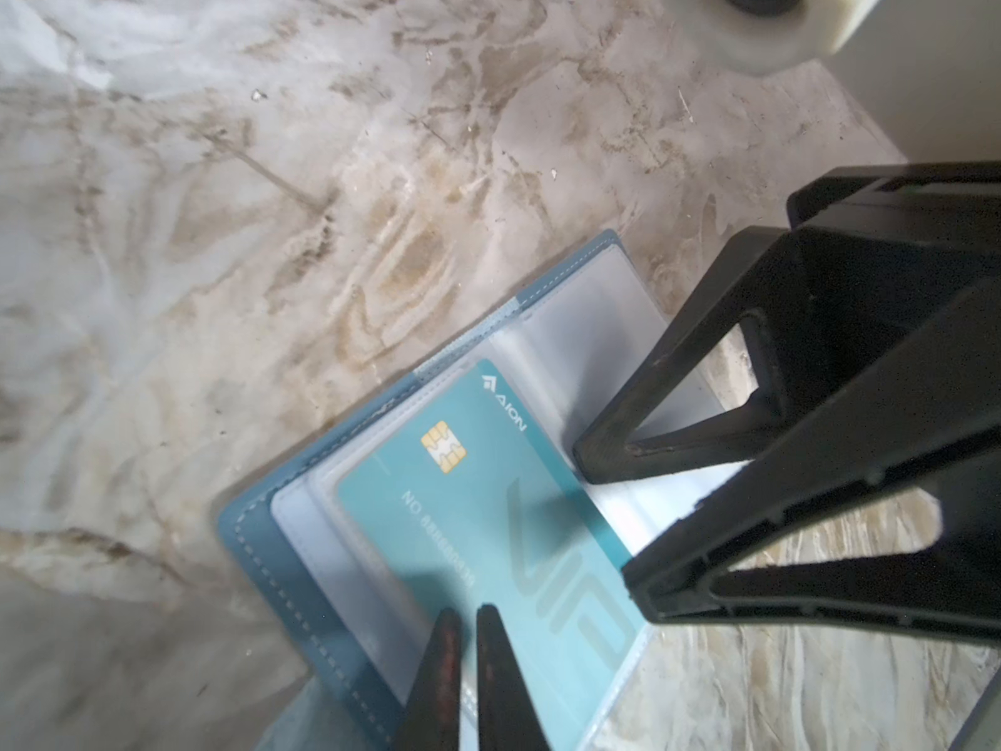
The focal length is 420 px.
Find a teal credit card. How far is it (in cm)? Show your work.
Location: (473, 509)
Endpoints: (407, 422), (611, 685)
Apparent span = sqrt((611 - 407)^2 + (685 - 422)^2) = 333 px
Physical span: about 8.6 cm
Depth = focal length * physical span / apparent span = 420 * 8.6 / 333 = 10.8 cm
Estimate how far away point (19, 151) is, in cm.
9.4
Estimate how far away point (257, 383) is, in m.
0.10
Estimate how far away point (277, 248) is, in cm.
11.3
